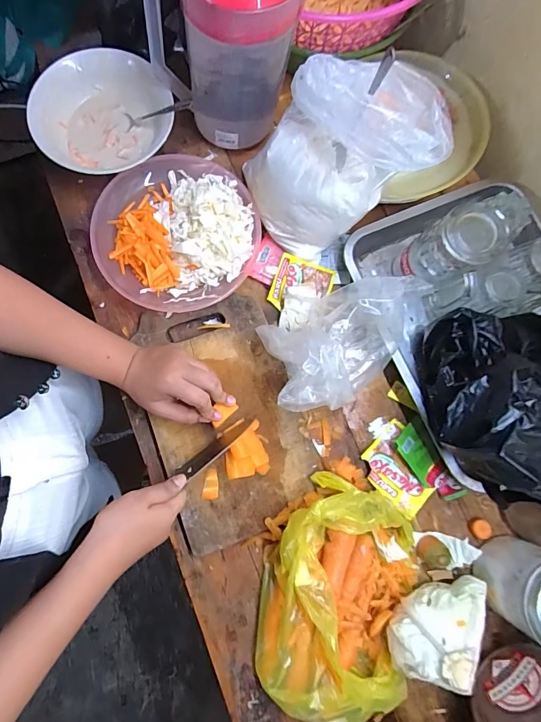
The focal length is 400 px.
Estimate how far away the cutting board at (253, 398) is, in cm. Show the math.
Edges: (149, 312), (227, 548)
Physical size ≈ 30.7 cm
Size in pixels = √((227 - 149)² + (548 - 312)²) = 249 px
Depth = focal length · physical size / size in pixels = 400 · 30.7 / 249 = 49.3 cm
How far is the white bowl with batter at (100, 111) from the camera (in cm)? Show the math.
Edges: (26, 114), (174, 114)
Physical size ≈ 20.3 cm
Size in pixels = 174 - 26 = 148 px
Depth = focal length · physical size / size in pixels = 400 · 20.3 / 148 = 54.9 cm
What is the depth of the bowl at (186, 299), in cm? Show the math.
Edges: (89, 234), (261, 234)
Physical size ≈ 22.6 cm
Size in pixels = 261 - 89 = 172 px
Depth = focal length · physical size / size in pixels = 400 · 22.6 / 172 = 52.6 cm
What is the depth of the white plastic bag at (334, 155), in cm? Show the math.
Edges: (260, 220), (437, 87)
Physical size ≈ 24.8 cm
Size in pixels = √((437 - 260)² + (220 - 87)²) = 221 px
Depth = focal length · physical size / size in pixels = 400 · 24.8 / 221 = 44.9 cm
